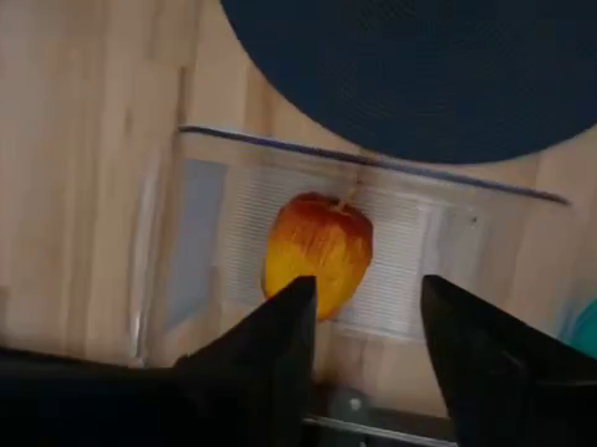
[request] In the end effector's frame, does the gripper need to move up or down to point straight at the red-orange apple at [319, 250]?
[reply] Down.
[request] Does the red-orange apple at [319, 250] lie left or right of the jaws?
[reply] Left.
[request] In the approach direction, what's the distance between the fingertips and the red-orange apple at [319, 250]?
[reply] Around 13.9 centimeters.
